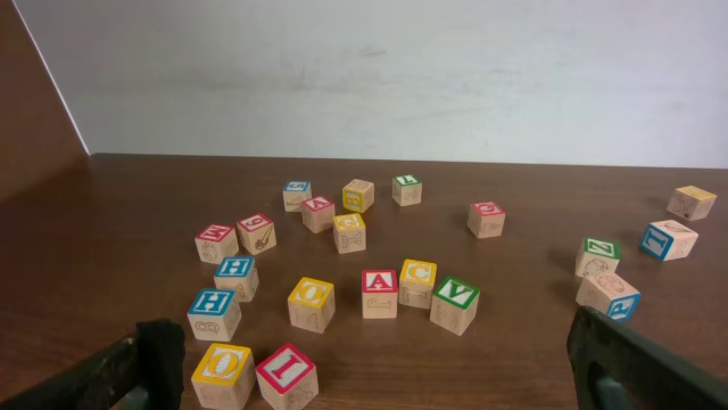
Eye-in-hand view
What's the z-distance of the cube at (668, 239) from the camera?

It's 0.377 m away.

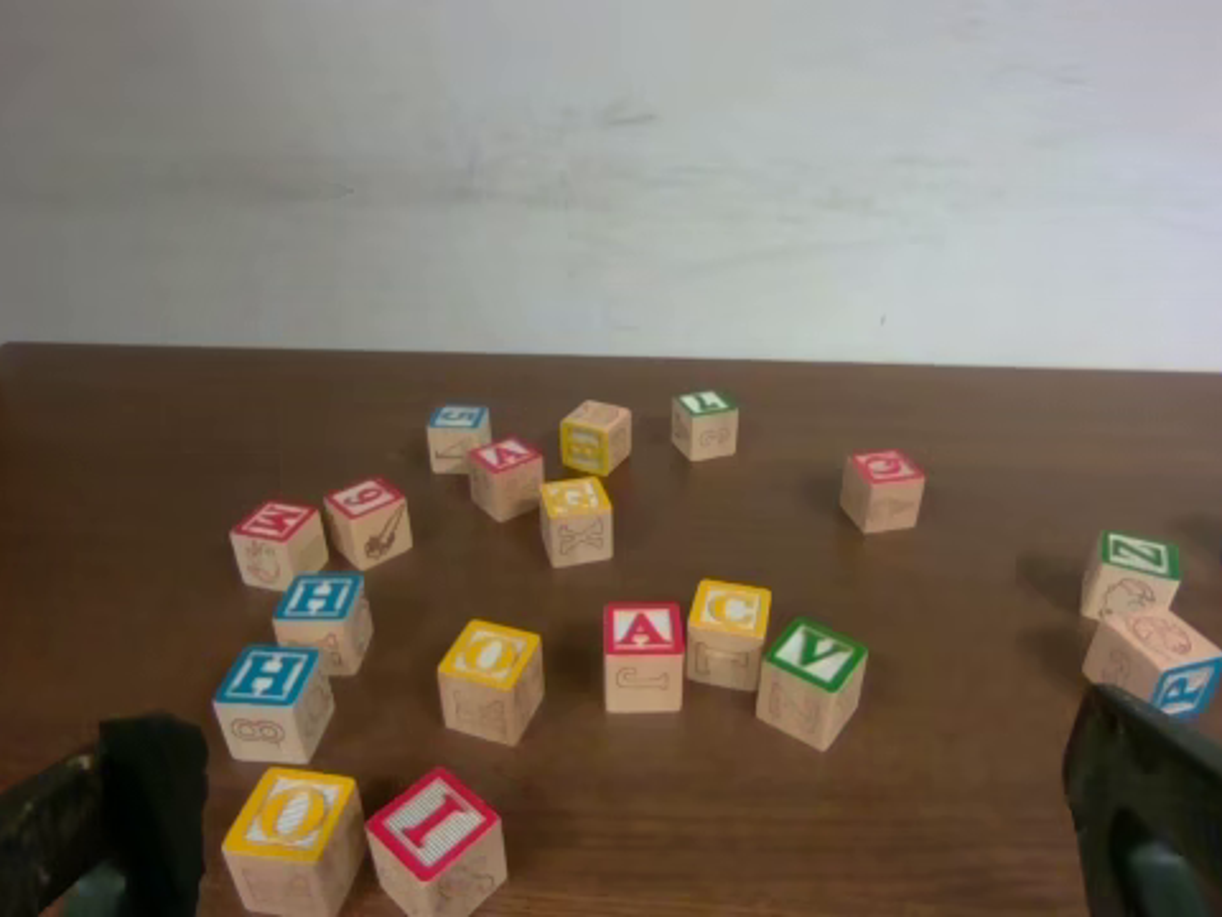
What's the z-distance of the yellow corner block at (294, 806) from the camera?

It's 0.253 m away.

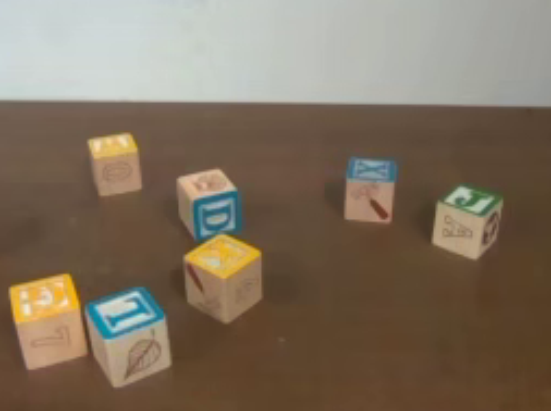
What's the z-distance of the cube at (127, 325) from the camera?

It's 0.326 m away.

